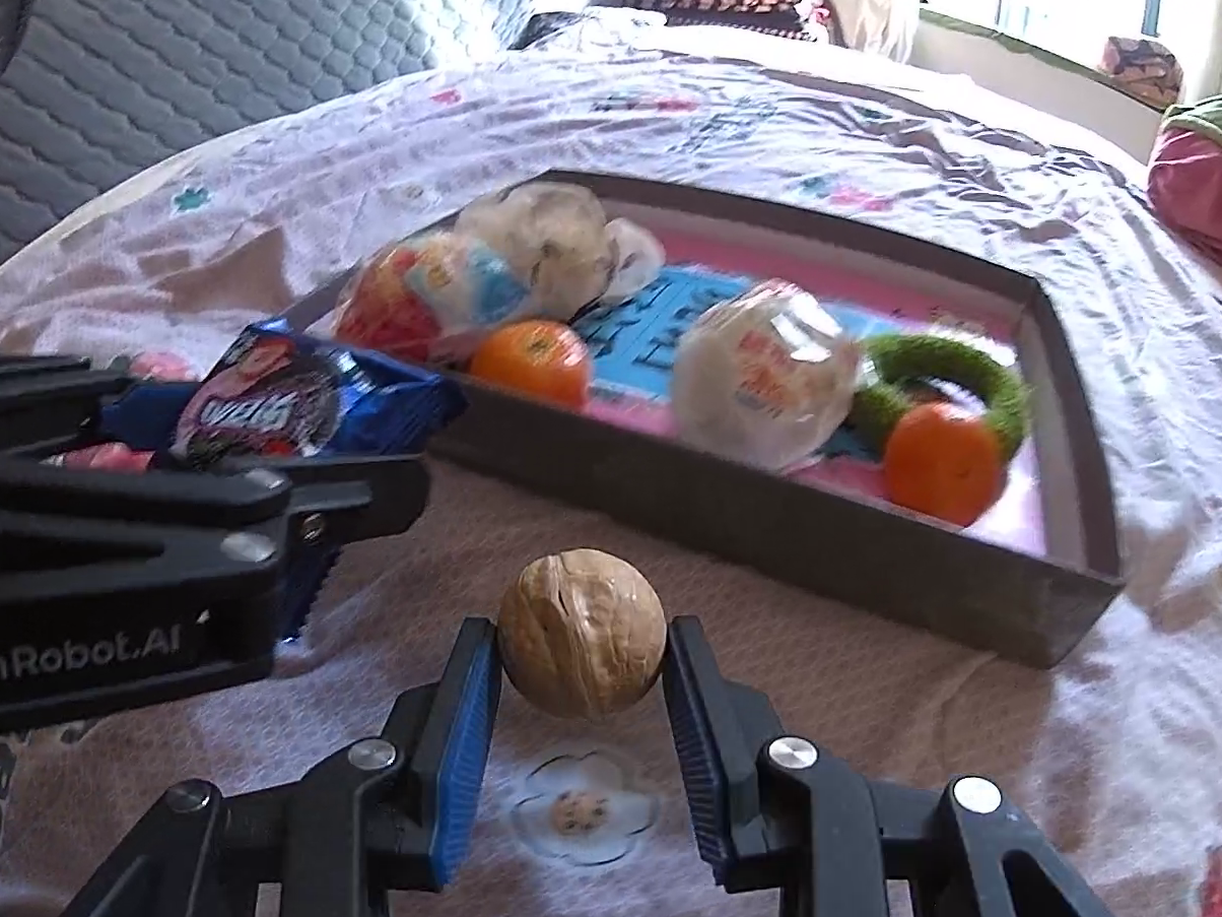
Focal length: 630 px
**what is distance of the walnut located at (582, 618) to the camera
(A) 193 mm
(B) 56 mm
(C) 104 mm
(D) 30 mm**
C

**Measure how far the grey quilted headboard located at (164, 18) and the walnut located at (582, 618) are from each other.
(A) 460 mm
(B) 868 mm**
B

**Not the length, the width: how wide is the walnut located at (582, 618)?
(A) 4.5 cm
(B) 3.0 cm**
B

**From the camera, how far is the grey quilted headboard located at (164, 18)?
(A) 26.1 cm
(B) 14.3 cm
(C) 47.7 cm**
C

